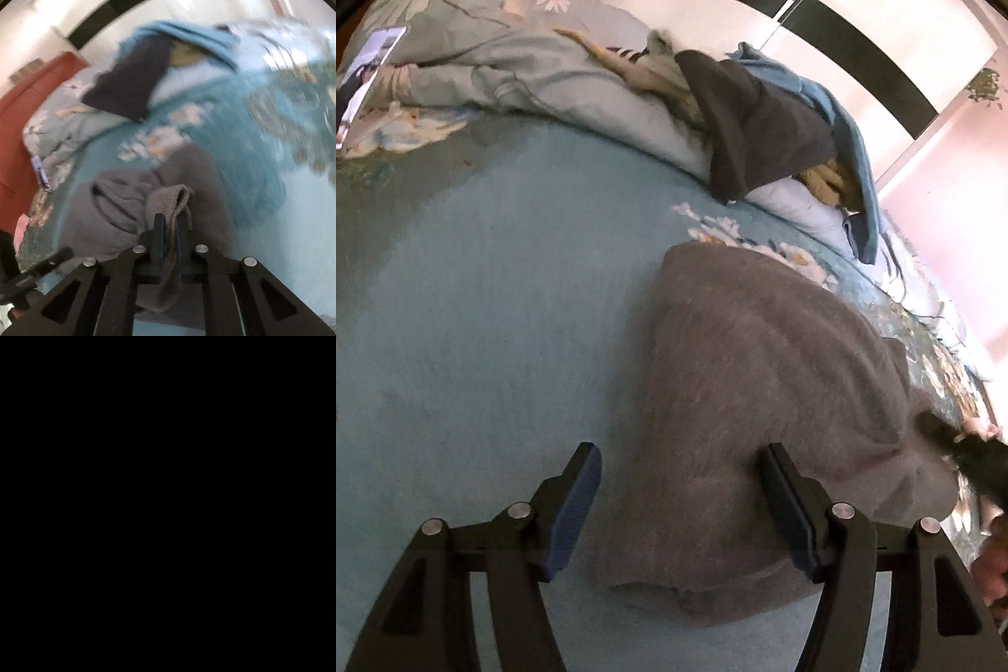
1. Work out how far the sweater near (168,204) is from the camera's viewpoint. A rough figure will do. Tell me briefly.
That's 0.12 m.
2. Work out how far pixel (117,86) is from the camera's viewpoint. A rough figure will do. Tell me briefly.
That's 0.34 m.
3. Work out how far pixel (222,66) is from the camera's viewpoint. A rough figure will do. Tell me briefly.
That's 0.29 m.
4. Work out how far pixel (146,78) is from the camera's viewpoint. A rough figure will do. Tell me briefly.
That's 0.34 m.
